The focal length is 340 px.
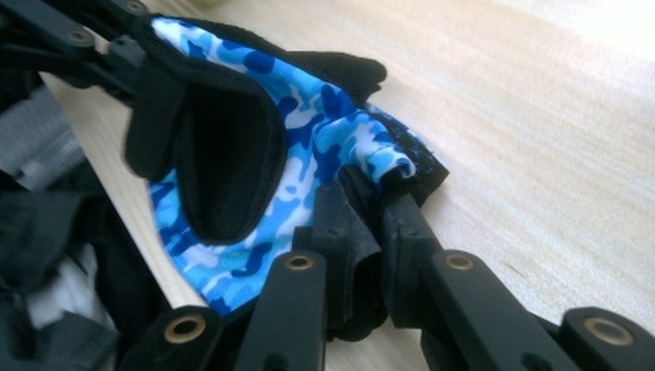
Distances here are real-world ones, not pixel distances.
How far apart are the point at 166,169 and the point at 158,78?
0.086 feet

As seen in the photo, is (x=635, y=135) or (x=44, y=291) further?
(x=44, y=291)

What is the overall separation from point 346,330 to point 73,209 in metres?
0.269

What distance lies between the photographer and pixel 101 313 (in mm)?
238

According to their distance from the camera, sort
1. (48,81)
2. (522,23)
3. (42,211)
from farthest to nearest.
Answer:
1. (42,211)
2. (48,81)
3. (522,23)

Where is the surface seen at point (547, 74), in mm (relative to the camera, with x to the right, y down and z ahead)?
(87, -44, 130)

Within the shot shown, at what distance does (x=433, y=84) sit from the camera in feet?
0.465

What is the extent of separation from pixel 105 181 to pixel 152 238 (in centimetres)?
4.9

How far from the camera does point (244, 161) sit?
9.6 centimetres

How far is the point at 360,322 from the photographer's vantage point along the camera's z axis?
0.087 meters

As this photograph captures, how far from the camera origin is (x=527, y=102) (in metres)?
0.127

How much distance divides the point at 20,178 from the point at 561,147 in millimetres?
1527

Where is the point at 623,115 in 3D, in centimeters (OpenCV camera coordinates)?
(10.4, -2.5, 11.6)

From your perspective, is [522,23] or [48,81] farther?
[48,81]

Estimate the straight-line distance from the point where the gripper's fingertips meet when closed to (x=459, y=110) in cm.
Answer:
6.2

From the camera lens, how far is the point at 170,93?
0.088 m

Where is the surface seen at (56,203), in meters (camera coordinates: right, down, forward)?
(-0.220, 0.014, 0.271)

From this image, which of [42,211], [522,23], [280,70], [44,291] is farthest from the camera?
[42,211]

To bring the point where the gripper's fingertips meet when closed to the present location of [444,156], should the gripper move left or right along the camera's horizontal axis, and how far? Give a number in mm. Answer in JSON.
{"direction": "right", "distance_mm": 36}

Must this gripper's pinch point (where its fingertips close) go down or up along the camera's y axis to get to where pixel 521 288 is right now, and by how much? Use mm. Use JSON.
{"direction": "down", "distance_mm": 23}

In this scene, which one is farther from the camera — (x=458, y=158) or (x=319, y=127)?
(x=458, y=158)

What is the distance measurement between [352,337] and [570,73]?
127 millimetres

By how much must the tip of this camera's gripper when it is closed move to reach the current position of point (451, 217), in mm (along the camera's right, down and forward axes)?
(35, 2, 4)

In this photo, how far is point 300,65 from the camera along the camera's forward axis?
0.090m

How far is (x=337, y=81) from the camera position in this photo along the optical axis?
0.101m

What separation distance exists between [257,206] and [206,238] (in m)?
0.019

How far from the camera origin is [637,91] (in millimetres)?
118
